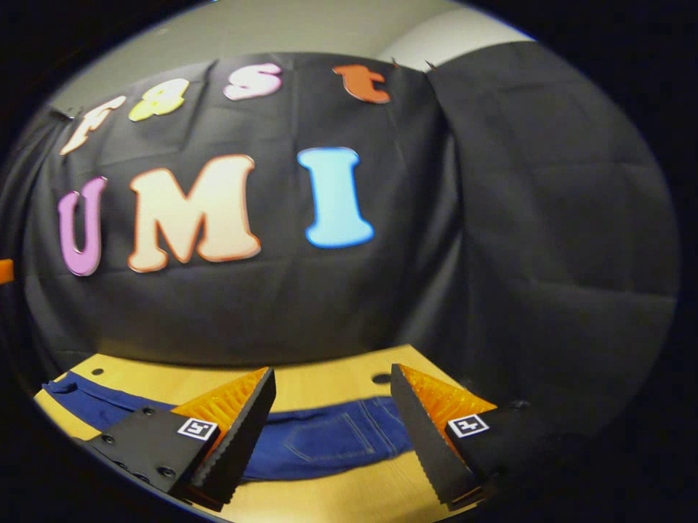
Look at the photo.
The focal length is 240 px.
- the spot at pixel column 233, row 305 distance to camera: 513 mm
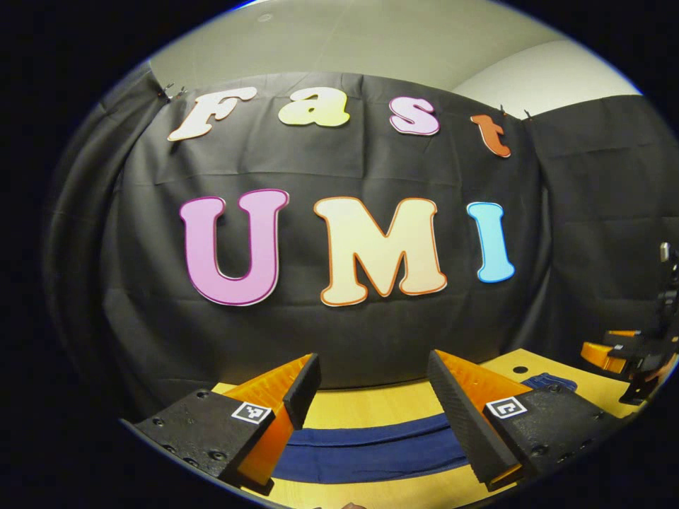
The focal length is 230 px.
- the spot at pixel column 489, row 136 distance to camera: 293 mm
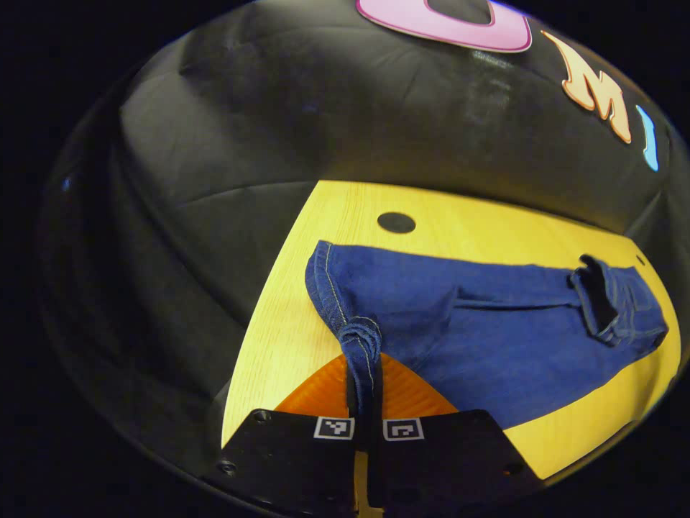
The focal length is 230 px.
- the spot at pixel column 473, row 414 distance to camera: 59 mm
